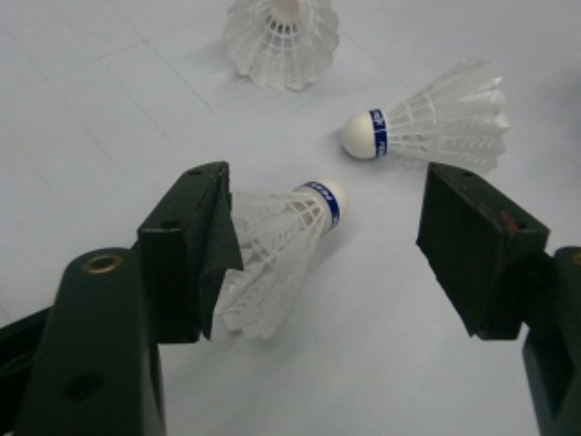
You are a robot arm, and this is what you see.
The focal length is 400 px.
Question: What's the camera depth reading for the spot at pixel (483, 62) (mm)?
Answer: 195 mm

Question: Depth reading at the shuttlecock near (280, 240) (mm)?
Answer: 148 mm

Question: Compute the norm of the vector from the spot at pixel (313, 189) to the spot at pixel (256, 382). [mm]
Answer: 85 mm

